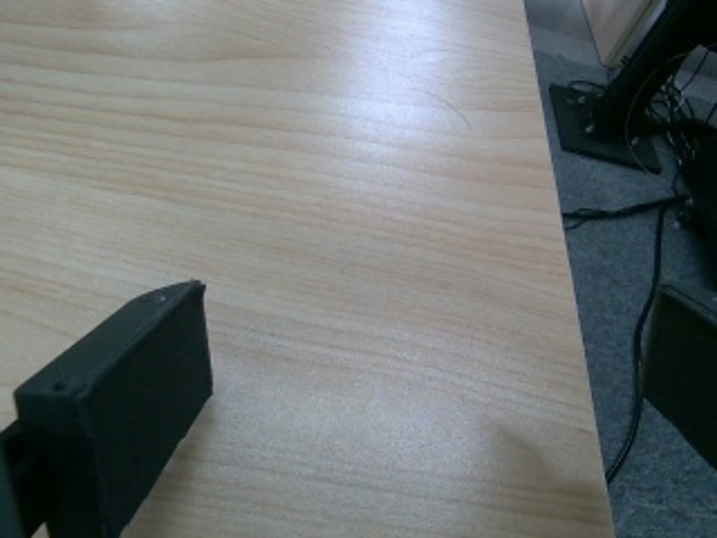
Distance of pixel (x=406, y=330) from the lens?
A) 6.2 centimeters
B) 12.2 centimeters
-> B)
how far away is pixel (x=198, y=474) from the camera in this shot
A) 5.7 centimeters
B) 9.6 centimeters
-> B)
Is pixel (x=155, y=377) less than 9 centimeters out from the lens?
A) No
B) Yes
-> B)
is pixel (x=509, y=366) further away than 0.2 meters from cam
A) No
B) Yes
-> A)
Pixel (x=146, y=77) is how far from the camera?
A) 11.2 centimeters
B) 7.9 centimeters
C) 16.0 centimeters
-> C)
